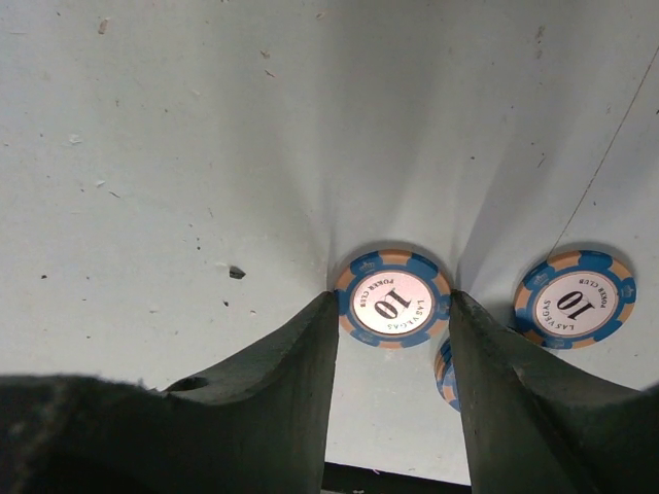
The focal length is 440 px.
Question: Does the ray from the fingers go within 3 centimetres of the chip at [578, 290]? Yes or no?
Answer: No.

